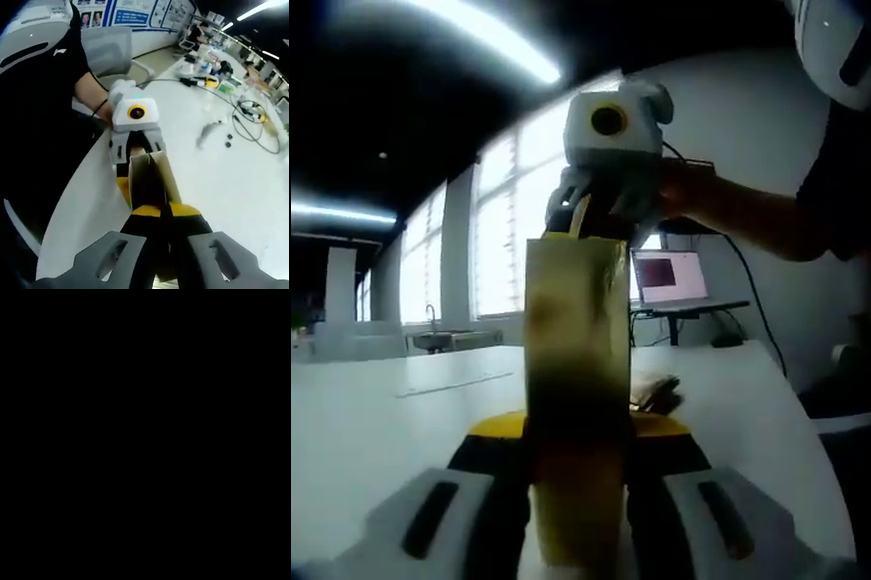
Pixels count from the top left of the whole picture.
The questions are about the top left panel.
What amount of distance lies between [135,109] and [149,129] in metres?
0.053

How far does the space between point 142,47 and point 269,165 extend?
3458 millimetres

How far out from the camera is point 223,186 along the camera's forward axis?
277 millimetres

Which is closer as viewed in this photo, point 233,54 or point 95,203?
point 95,203

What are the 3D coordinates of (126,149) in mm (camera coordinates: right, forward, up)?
(-29, 203, -7)

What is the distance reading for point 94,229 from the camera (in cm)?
19.0

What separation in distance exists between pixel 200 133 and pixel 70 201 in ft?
1.291

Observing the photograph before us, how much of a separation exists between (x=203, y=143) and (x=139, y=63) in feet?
3.323

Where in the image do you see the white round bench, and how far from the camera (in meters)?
(244, 193), 0.271 meters

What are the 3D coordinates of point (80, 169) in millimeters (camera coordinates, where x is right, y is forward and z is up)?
(-143, 252, -52)

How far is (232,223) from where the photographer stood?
21.9 cm

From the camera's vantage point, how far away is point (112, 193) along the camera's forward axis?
0.782 feet

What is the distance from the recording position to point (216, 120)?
16.65 inches

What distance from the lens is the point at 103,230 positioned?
7.57 inches

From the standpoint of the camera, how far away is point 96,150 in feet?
0.926

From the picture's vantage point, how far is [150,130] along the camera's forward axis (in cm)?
22.8

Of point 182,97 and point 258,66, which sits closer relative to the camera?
point 182,97

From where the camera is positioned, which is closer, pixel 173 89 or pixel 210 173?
pixel 210 173
